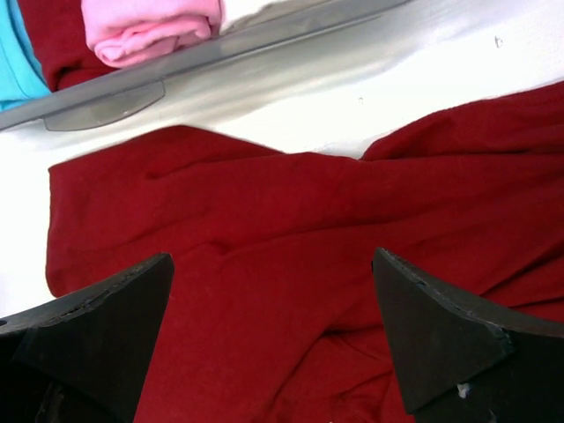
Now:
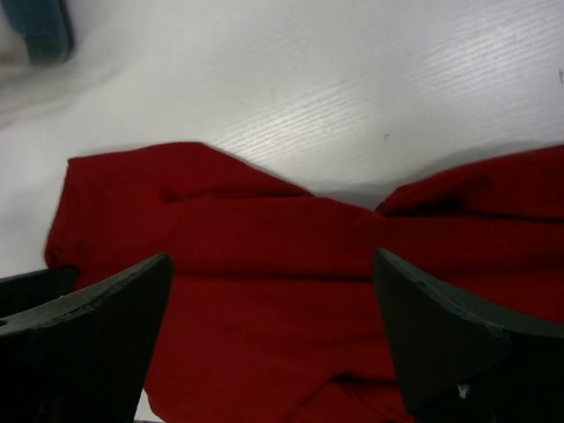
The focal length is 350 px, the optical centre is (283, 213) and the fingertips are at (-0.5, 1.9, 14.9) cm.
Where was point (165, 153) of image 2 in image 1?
[147, 141]
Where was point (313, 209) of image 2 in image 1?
[300, 163]
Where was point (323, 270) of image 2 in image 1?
[312, 220]
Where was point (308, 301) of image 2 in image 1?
[297, 255]
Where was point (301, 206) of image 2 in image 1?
[286, 163]
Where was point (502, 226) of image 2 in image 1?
[468, 159]
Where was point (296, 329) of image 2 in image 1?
[286, 286]
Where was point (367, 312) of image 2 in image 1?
[355, 258]
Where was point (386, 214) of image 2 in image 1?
[369, 158]
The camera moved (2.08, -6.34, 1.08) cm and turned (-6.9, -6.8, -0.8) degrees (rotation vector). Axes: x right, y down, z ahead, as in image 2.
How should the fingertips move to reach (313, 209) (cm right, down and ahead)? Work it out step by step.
Match in image 1: (300, 163)
Lens distortion: small
Without the rotation = (300, 163) rotated by (6.9, 6.8, 0.8) degrees = (344, 119)
Parallax in y = 119 - 209 = -90 px
Pixels from centre = 119 - 213 = -94 px
Depth = (focal length × move down - pixels from centre × move ahead) / parallax = (350 × (-6.34) - (-94) × 1.08) / (-90) = (-2219 - (-101.52)) / (-90) = -2117.48 / (-90) = 23.5 cm
Right of the camera = (x - centre x) × depth / focal length = (313 - 283) × 23.5 / 350 = 2.0 cm
Down from the camera = (y - centre y) × depth / focal length = (209 - 213) × 23.5 / 350 = -0.3 cm
Offset = (right, down, depth) - fingertips = (2.0, -0.3, 23.5) - (-0.5, 1.9, 14.9) = (2.5, -2.2, 8.6) cm
Is that point where the fingertips would close? no
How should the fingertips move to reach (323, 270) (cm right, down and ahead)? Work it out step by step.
Match in image 1: (312, 220)
Lens distortion: small
Without the rotation = (312, 220) rotated by (6.9, 6.8, 0.8) degrees = (355, 178)
Parallax in y = 178 - 270 = -92 px
Pixels from centre = 178 - 213 = -35 px
Depth = (focal length × move down - pixels from centre × move ahead) / parallax = (350 × (-6.34) - (-35) × 1.08) / (-92) = (-2219 - (-37.8)) / (-92) = -2181.2 / (-92) = 23.7 cm
Right of the camera = (x - centre x) × depth / focal length = (323 - 283) × 23.7 / 350 = 2.7 cm
Down from the camera = (y - centre y) × depth / focal length = (270 - 213) × 23.7 / 350 = 3.9 cm
Offset = (right, down, depth) - fingertips = (2.7, 3.9, 23.7) - (-0.5, 1.9, 14.9) = (3.2, 2.0, 8.8) cm
Is that point where the fingertips would close? no
